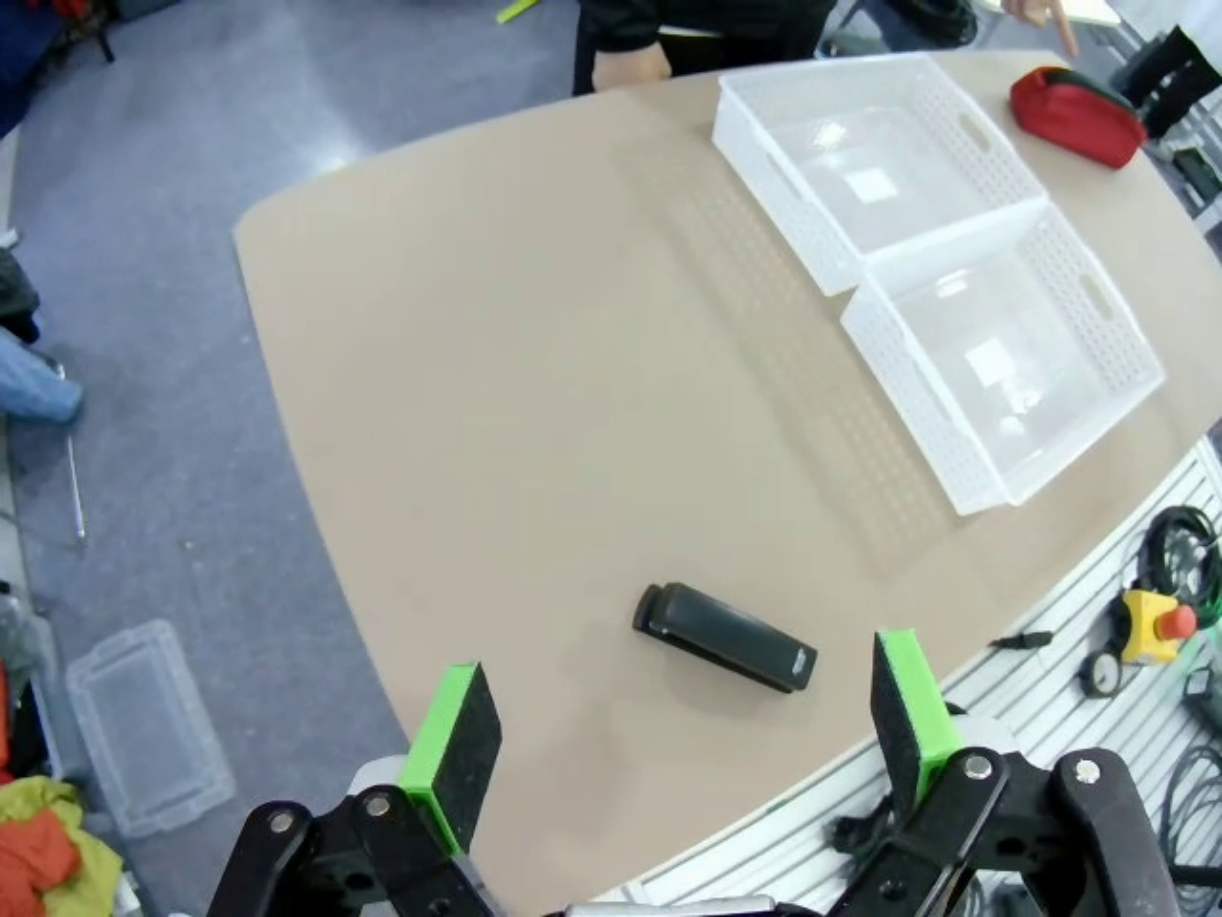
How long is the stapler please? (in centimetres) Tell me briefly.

close to 12 centimetres

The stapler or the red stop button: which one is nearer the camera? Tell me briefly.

The stapler.

